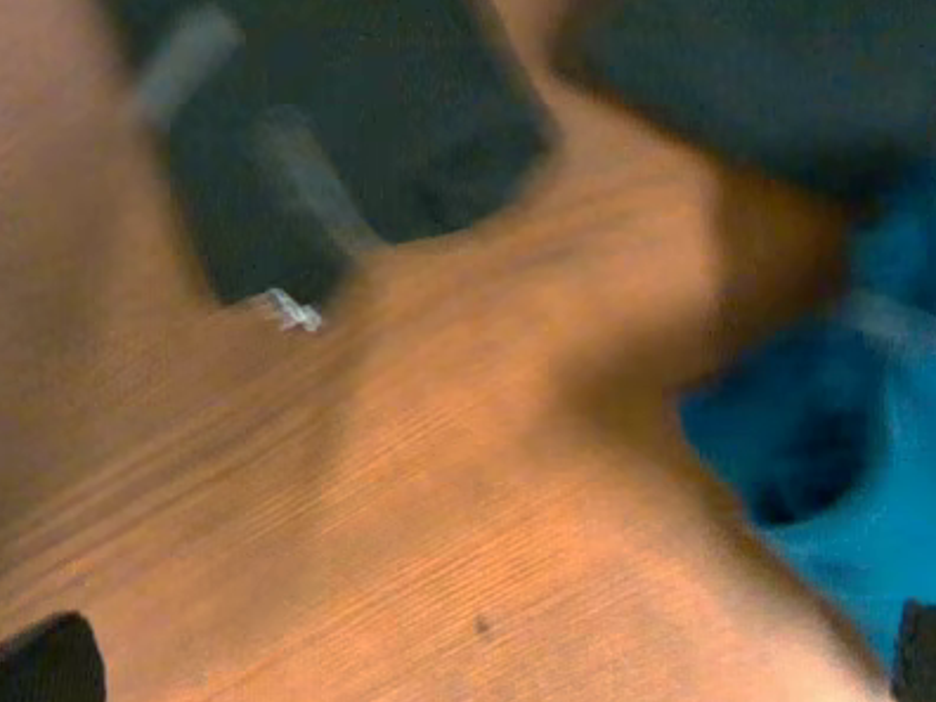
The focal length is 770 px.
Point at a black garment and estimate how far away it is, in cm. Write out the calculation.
Location: (360, 133)
Opposite edges: (167, 142), (489, 19)
Apparent size = √((489 - 167)² + (142 - 19)²) = 345 px
Real size ≈ 12.0 cm
Depth = focal length × real size / apparent size = 770 × 12.0 / 345 = 26.8 cm
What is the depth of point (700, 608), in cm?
26.3
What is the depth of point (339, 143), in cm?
24.8
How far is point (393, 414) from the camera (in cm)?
29.1
